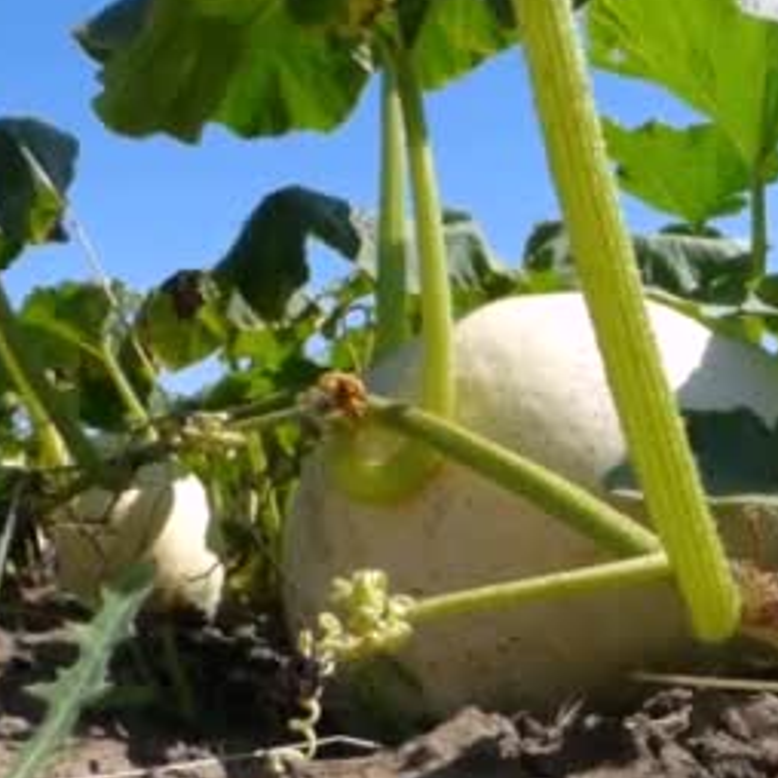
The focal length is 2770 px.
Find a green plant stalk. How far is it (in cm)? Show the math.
Location: (433, 310)
Opposite edges: (396, 500), (408, 59)
Apparent span = sqrt((408 - 396)**2 + (500 - 59)**2) = 441 px
Actual span ~ 19.4 cm
Depth = focal length * actual span / apparent span = 2770 * 19.4 / 441 = 121.9 cm
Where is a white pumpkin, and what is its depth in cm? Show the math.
Location: (519, 540)
Opposite edges: (298, 626), (745, 344)
Apparent span = sqrt((745 - 298)**2 + (626 - 344)**2) = 529 px
Actual span ~ 23.3 cm
Depth = focal length * actual span / apparent span = 2770 * 23.3 / 529 = 122.0 cm
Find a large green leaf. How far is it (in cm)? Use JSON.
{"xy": [301, 38], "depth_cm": 148.0}
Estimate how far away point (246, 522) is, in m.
1.43
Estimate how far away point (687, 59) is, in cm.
135.6
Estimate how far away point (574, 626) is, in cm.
120.1
